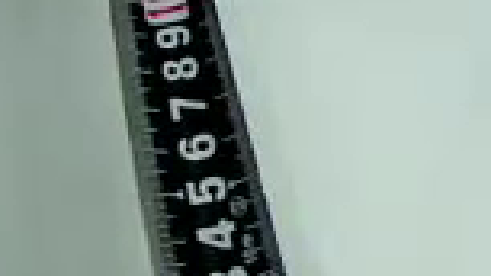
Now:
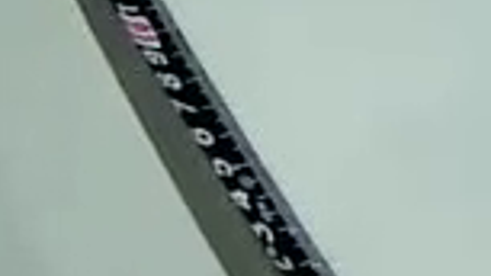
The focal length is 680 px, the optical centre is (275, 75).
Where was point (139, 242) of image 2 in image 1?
out of view
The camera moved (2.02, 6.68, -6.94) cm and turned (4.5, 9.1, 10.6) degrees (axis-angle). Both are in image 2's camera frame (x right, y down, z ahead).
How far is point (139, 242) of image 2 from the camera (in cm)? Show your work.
Same point in image 1: out of view, so can't triangulate
Depth ≈ 16.9 cm
